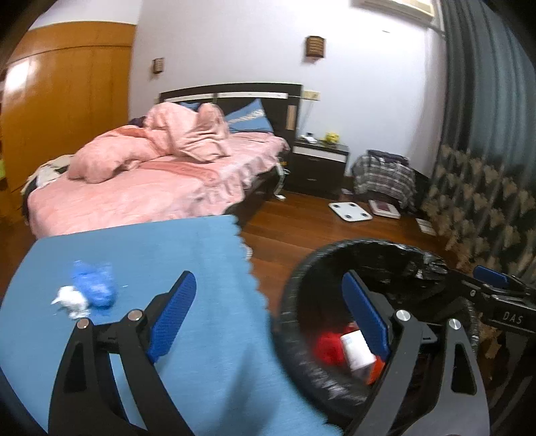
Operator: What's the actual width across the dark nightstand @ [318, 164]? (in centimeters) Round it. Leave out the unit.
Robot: 53
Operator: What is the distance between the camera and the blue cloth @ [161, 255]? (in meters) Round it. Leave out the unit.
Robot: 0.33
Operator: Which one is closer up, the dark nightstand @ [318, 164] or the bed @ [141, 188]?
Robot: bed
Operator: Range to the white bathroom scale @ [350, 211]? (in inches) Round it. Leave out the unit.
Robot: 64
